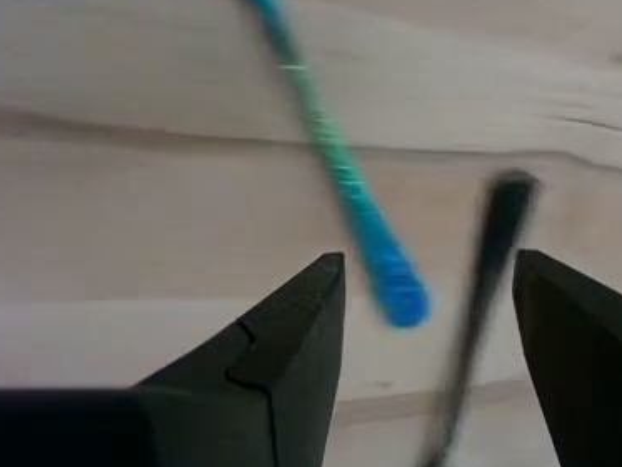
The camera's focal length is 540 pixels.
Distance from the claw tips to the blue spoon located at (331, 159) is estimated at 5.8 centimeters.
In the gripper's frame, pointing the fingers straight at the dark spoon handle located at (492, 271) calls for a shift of 3.0 centimeters to the right and 4.3 centimeters down.
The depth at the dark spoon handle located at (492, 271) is 19.7 centimeters.
